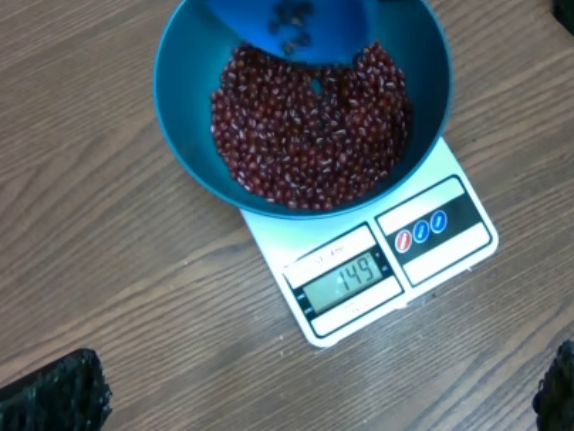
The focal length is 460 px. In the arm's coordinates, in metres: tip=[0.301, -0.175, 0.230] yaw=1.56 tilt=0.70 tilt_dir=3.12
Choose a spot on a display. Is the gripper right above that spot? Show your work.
Display: at (340, 283)
Going straight down, the gripper lands at: (325, 341)
Gap right in the picture ≈ 0.010 m
Gap up in the picture ≈ 0.038 m
Picture right, in the arm's axes = (cos(yaw), sin(yaw)) = (cos(1.56), sin(1.56)) = (0.011, 1.000)
Picture up, in the arm's axes = (-sin(yaw), cos(yaw)) = (-1.000, 0.011)
Move = gap right · picture right + gap up · picture up = 0.010 · (0.011, 1.000) + 0.038 · (-1.000, 0.011) = (-0.038, 0.010) m
Goal = tip + move = (0.301, -0.175) + (-0.038, 0.010) = (0.263, -0.165) m
Length of the move = √((-0.038)² + 0.010²) = 0.039 m
Lined up (within 0.02 m)? 0.039 ≥ 0.02, so no
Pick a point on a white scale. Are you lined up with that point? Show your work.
White scale: at (360, 261)
Going straight down, the gripper lands at: (325, 341)
Gap right in the picture ≈ 0.023 m
Gap up in the picture ≈ 0.054 m
Picture right, in the arm's axes = (cos(yaw), sin(yaw)) = (cos(1.56), sin(1.56)) = (0.011, 1.000)
Picture up, in the arm's axes = (-sin(yaw), cos(yaw)) = (-1.000, 0.011)
Move = gap right · picture right + gap up · picture up = 0.023 · (0.011, 1.000) + 0.054 · (-1.000, 0.011) = (-0.054, 0.024) m
Goal = tip + move = (0.301, -0.175) + (-0.054, 0.024) = (0.247, -0.151) m
Length of the move = √((-0.054)² + 0.024²) = 0.059 m
Lined up (within 0.02 m)? 0.059 ≥ 0.02, so no
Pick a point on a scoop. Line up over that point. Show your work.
Scoop: at (290, 0)
Going straight down, the gripper lands at: (325, 341)
Gap right in the picture ≈ -0.019 m
Gap up in the picture ≈ 0.164 m
Picture right, in the arm's axes = (cos(yaw), sin(yaw)) = (cos(1.56), sin(1.56)) = (0.011, 1.000)
Picture up, in the arm's axes = (-sin(yaw), cos(yaw)) = (-1.000, 0.011)
Move = gap right · picture right + gap up · picture up = -0.019 · (0.011, 1.000) + 0.164 · (-1.000, 0.011) = (-0.164, -0.017) m
Goal = tip + move = (0.301, -0.175) + (-0.164, -0.017) = (0.137, -0.192) m
Length of the move = √((-0.164)² + (-0.017)²) = 0.165 m
Lined up before the move (within 0.02 m)? 0.165 ≥ 0.02, so no
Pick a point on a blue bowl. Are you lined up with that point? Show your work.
Blue bowl: at (198, 41)
Going straight down, the gripper lands at: (325, 341)
Gap right in the picture ≈ -0.081 m
Gap up in the picture ≈ 0.181 m
Picture right, in the arm's axes = (cos(yaw), sin(yaw)) = (cos(1.56), sin(1.56)) = (0.011, 1.000)
Picture up, in the arm's axes = (-sin(yaw), cos(yaw)) = (-1.000, 0.011)
Move = gap right · picture right + gap up · picture up = -0.081 · (0.011, 1.000) + 0.181 · (-1.000, 0.011) = (-0.182, -0.079) m
Goal = tip + move = (0.301, -0.175) + (-0.182, -0.079) = (0.119, -0.254) m
Length of the move = √((-0.182)² + (-0.079)²) = 0.198 m
Lined up (within 0.02 m)? 0.198 ≥ 0.02, so no
